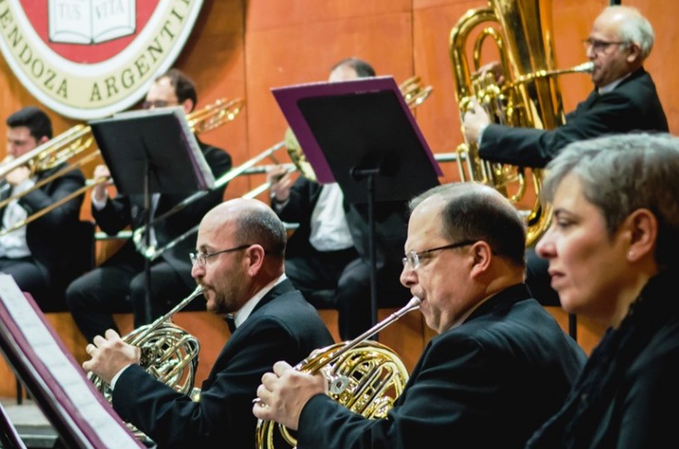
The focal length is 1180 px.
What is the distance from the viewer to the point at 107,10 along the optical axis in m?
6.74

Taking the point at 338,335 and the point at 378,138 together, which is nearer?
the point at 378,138

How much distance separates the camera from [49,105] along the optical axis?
272 inches

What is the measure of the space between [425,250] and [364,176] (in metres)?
1.92

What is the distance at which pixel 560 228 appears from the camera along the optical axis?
6.02ft

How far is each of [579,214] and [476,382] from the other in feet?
1.66

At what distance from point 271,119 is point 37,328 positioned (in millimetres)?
4258

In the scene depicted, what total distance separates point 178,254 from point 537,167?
6.22 feet

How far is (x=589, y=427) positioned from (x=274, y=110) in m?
4.74

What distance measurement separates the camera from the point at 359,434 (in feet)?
7.28

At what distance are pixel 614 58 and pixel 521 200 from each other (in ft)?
3.68

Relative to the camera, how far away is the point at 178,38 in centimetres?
650

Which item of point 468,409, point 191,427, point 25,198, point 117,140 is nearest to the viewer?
point 468,409

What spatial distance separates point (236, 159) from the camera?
6.45 meters

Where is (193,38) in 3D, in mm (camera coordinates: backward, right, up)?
(-6531, -807, 1032)

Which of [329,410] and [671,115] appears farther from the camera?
[671,115]

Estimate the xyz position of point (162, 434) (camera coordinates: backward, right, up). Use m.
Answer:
(-2.81, -0.43, -0.50)

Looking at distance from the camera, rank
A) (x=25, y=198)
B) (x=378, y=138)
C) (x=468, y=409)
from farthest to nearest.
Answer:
(x=25, y=198) > (x=378, y=138) > (x=468, y=409)

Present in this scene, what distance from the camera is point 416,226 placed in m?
2.43

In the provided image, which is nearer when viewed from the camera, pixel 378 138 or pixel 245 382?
pixel 245 382

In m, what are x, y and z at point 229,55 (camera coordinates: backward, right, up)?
(-6.45, -0.60, 0.93)

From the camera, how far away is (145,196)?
5.05m

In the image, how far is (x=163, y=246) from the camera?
221 inches
